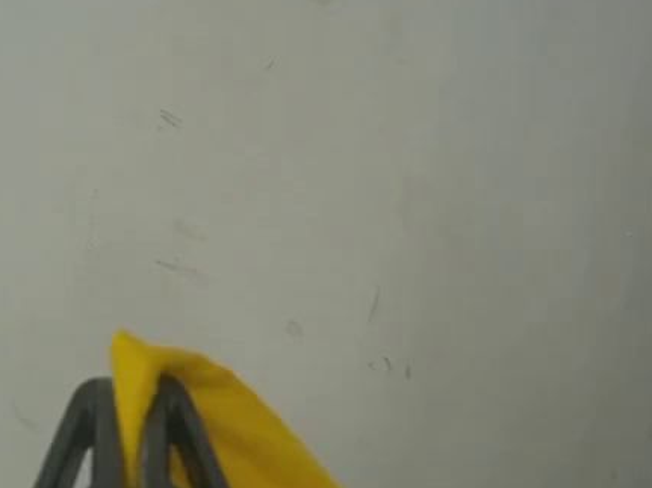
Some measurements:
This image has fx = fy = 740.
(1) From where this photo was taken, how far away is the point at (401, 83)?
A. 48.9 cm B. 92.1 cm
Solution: A
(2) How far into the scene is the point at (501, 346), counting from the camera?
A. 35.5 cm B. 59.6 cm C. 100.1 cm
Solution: B
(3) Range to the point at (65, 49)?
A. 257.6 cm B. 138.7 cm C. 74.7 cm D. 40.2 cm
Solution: D
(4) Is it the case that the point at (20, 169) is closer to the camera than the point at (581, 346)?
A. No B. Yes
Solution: B
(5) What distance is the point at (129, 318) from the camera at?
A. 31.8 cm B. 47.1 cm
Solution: B
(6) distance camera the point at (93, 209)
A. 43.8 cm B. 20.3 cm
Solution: A
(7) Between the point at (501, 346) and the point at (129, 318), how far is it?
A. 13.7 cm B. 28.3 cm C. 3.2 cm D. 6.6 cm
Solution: B
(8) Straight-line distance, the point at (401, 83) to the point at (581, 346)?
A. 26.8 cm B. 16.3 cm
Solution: A
